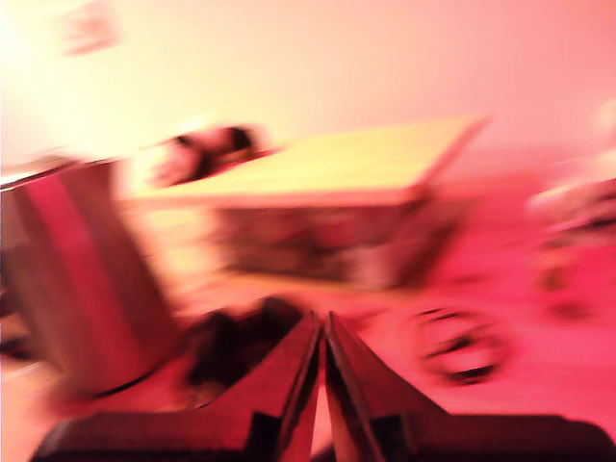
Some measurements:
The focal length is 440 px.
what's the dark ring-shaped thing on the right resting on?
The red-tinted surface
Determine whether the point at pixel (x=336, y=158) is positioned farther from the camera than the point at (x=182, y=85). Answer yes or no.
No
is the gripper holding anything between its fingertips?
No, the fingertips are together with nothing visible between them.
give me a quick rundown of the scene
It's a blurry view with a strong red and yellow tint, and the gripper fingers show at the bottom. A large dark cylindrical container with a stripe stands on the left, and a box-like object with a flat, pale top sits in the middle with a light-and-dark item on it. A dark lump and a dark ring-shaped item lie in front of it, with some unclear pale shapes at the right edge.
